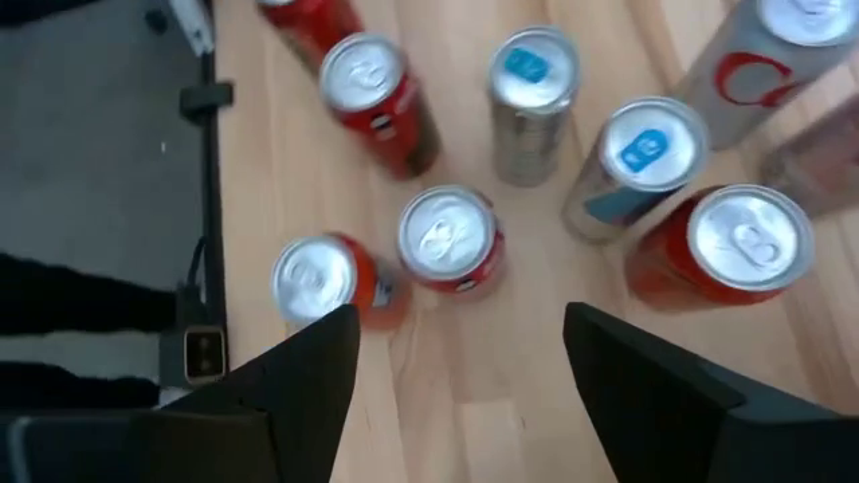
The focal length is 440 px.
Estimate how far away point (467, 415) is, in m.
0.339
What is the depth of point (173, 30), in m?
1.573
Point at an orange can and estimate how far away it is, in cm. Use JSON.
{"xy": [329, 274], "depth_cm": 25.3}
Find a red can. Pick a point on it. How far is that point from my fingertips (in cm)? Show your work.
Where the fingertips would meet: pixel (467, 318), depth ~ 10.9 cm
Red can: pixel (368, 82), depth ~ 27.3 cm
Ahead = object depth - fingertip depth = 27.3 - 10.9 = 16.4 cm
Right of the fingertips ~ -4.6 cm
Down from the fingertips ~ -12.0 cm
Total distance = sqrt(ahead**2 + right**2 + down**2) = sqrt(16.4**2 + (-4.6)**2 + (-12.0)**2) = 20.8 cm
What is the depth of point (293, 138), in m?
0.417
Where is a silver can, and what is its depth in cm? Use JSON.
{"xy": [534, 81], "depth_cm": 24.0}
